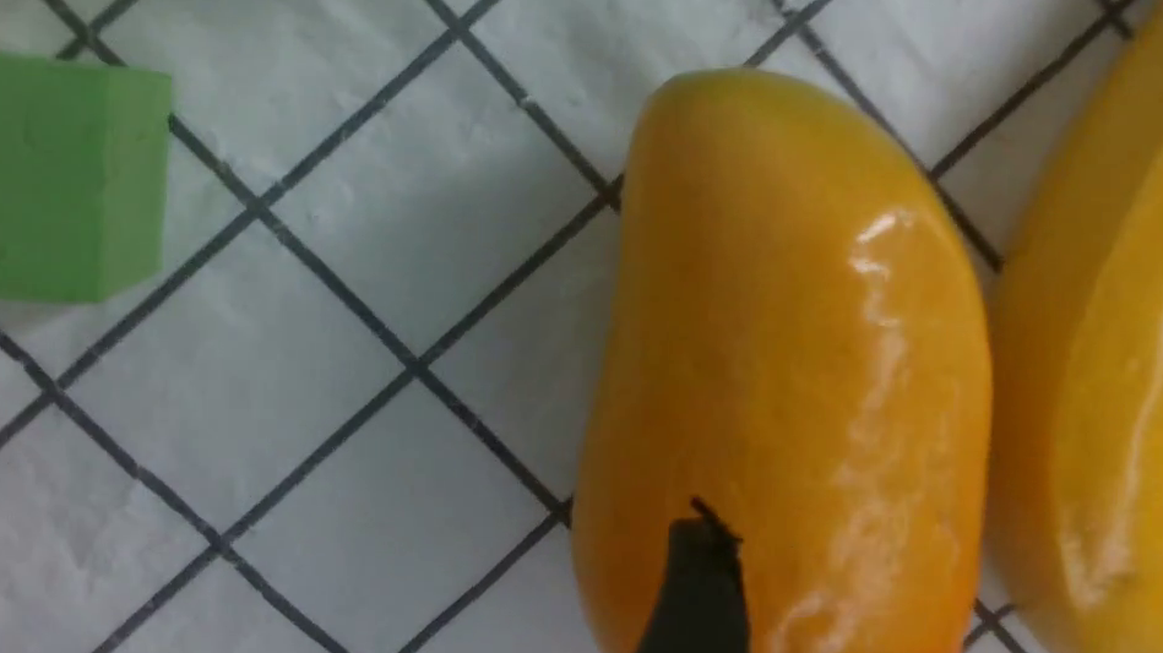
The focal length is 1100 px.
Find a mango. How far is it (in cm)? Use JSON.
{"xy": [787, 360], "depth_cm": 15.7}
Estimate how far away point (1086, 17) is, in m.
0.214
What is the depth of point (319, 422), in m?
0.202
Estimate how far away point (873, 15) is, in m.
0.209
